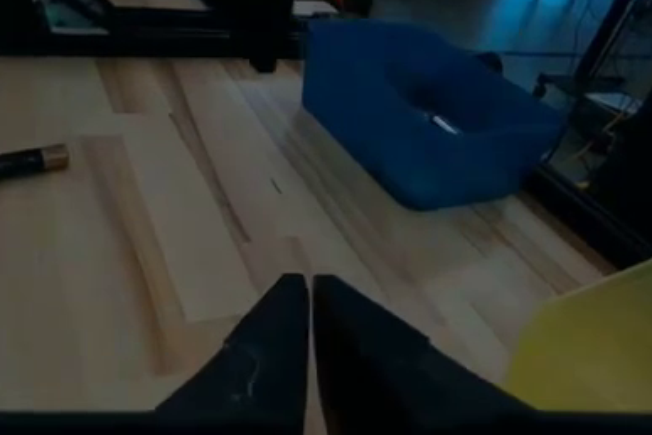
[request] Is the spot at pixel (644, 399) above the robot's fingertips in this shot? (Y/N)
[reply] N
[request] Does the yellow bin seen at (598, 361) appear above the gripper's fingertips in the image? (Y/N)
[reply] N
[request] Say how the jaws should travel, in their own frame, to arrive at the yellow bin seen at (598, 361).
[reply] right: 173 millimeters / down: 125 millimeters / forward: 145 millimeters
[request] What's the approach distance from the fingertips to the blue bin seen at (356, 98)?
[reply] about 304 millimeters
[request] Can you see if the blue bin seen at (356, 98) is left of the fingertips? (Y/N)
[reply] N
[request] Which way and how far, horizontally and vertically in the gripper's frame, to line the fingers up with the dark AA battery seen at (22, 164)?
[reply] left: 149 millimeters / down: 37 millimeters
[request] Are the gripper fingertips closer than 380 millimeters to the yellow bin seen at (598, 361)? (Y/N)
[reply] Y
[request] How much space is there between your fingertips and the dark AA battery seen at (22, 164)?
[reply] about 265 millimeters
